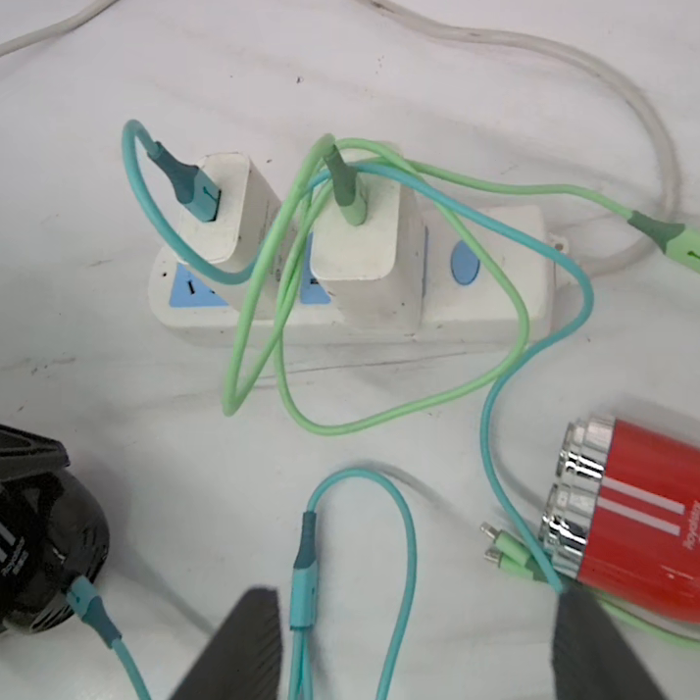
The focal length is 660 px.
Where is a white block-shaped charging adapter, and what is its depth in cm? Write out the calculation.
Location: (225, 239)
Opposite edges: (200, 254), (253, 167)
Size in pixels = √((253 - 200)² + (254 - 167)²) = 102 px
True size ≈ 3.7 cm
Distance = focal length · true size / size in pixels = 660 · 3.7 / 102 = 23.9 cm
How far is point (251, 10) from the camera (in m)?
0.42
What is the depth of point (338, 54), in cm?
38.6
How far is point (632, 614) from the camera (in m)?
0.24
